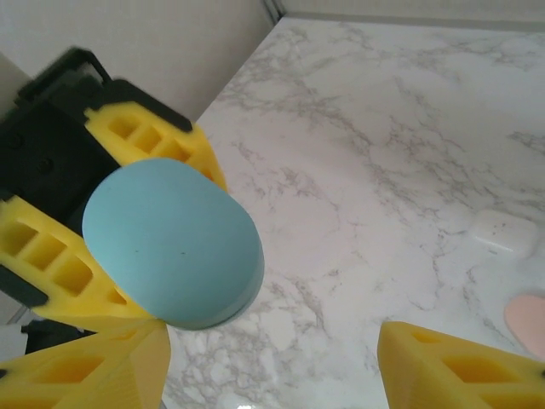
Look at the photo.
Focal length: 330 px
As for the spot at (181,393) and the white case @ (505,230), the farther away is the spot at (181,393).
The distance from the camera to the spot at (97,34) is 59 cm.
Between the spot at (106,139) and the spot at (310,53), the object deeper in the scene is the spot at (310,53).
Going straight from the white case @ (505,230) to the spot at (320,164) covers 26 cm.
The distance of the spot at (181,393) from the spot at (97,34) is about 61 cm.
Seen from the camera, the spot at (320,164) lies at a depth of 52 cm.
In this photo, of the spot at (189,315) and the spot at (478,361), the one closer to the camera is the spot at (478,361).
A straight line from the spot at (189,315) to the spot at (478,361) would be 7 cm long.
